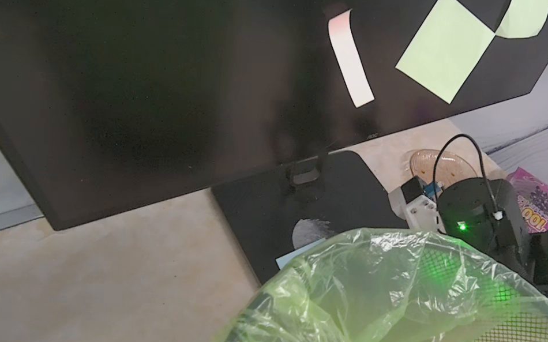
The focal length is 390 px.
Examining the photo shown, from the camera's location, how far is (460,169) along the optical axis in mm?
666

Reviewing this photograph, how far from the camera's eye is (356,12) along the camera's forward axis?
301mm

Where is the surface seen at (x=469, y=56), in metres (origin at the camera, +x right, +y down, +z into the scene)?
(0.204, -0.113, 0.382)

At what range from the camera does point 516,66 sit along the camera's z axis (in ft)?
1.41

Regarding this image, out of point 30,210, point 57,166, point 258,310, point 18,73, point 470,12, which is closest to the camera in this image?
point 258,310

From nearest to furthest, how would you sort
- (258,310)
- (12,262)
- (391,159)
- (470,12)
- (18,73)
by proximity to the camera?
1. (258,310)
2. (18,73)
3. (470,12)
4. (12,262)
5. (391,159)

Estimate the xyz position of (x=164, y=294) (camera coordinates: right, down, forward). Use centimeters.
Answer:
(-11.7, 13.2, 46.3)

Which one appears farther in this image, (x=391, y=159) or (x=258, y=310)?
(x=391, y=159)

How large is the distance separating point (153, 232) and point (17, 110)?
0.27 m

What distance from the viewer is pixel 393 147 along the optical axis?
68.0 cm

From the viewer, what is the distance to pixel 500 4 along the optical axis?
1.146 feet

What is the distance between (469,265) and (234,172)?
22.1 cm

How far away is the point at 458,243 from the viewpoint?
0.23 meters

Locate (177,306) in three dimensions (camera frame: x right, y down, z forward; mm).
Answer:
(-102, 143, 455)

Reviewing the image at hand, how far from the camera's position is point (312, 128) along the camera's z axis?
1.219 ft

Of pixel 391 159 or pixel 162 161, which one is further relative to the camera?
pixel 391 159

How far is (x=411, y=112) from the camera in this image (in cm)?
41.1

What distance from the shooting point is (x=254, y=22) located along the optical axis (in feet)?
0.91

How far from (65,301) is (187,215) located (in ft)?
0.50

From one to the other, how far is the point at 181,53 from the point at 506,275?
248 millimetres

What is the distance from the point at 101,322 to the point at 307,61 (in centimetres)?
32.6

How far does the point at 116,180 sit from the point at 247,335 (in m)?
0.18

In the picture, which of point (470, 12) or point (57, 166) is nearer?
point (57, 166)
